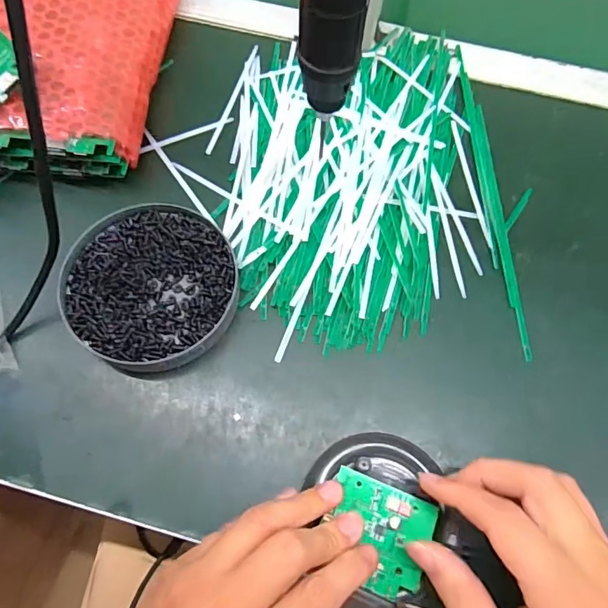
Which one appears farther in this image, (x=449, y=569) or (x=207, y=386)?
(x=207, y=386)

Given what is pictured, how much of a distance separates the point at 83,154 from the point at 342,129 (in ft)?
0.626

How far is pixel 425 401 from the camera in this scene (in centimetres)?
31.3

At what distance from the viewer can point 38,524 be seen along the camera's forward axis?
736 mm

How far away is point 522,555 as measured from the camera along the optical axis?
8.54 inches

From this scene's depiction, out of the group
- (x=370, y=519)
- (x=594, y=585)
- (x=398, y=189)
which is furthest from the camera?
(x=398, y=189)

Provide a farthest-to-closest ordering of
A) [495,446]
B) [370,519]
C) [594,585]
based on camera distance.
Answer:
1. [495,446]
2. [370,519]
3. [594,585]

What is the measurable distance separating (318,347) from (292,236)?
0.263 feet

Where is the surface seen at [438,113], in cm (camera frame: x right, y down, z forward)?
(10.8, -15.3, 38.9)

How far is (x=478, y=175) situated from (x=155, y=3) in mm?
289

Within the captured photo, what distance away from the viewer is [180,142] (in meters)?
0.384

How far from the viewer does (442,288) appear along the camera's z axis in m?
0.340

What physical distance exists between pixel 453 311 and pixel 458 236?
58 mm

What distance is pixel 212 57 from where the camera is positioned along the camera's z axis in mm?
431

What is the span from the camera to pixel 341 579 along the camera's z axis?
9.13 inches

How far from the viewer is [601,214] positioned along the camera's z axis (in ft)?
1.243

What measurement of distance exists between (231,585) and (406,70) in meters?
0.396

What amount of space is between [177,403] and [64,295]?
0.103m

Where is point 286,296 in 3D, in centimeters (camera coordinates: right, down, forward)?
(-1.2, -0.5, 33.0)

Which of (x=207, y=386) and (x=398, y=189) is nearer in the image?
(x=207, y=386)

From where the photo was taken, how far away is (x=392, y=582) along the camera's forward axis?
0.258 meters

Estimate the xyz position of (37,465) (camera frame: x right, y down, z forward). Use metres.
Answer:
(-0.162, 0.098, 0.295)
